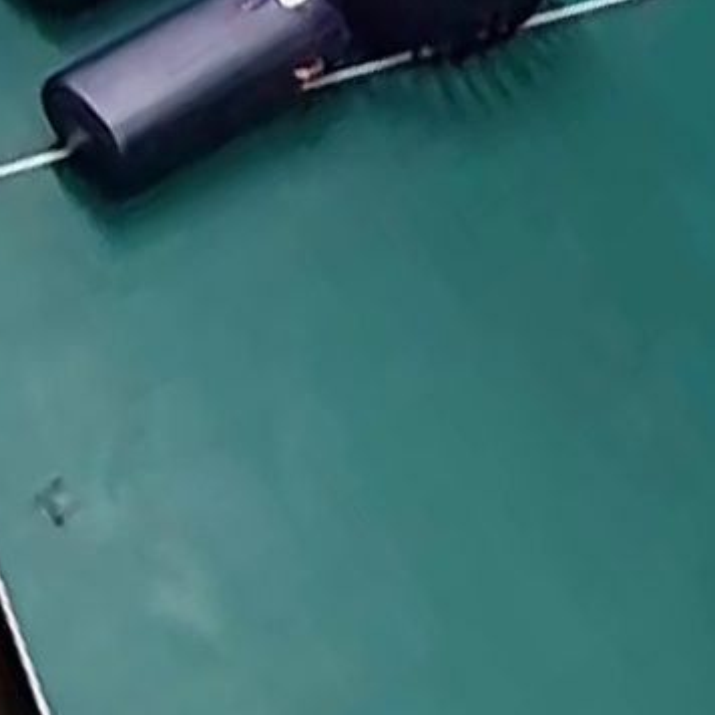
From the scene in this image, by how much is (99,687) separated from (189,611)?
28 mm

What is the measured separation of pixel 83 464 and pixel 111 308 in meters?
0.057

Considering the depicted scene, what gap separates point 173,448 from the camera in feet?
1.427

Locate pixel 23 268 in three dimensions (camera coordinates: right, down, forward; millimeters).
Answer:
(-99, -27, 478)

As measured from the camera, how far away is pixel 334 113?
52.8cm

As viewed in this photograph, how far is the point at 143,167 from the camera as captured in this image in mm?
496

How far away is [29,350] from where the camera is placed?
18.03 inches

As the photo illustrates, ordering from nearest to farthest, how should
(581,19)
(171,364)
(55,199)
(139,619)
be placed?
(139,619) → (171,364) → (55,199) → (581,19)

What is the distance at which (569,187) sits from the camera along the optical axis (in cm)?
49.5

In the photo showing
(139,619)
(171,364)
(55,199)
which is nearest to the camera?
(139,619)

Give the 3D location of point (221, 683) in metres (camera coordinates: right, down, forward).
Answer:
(-0.032, 0.077, 0.391)

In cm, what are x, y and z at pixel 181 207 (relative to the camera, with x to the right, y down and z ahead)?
(-5.4, -4.6, 49.6)

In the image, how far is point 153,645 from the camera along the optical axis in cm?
39.8

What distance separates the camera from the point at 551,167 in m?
0.501

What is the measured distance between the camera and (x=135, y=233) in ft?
1.602

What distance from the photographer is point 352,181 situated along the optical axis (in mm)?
500

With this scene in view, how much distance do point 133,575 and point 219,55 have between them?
0.603ft

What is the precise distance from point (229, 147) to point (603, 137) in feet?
0.393

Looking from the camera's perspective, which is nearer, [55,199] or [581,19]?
[55,199]

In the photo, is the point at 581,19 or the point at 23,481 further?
the point at 581,19

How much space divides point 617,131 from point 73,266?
17.8cm

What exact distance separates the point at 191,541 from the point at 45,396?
0.209 ft
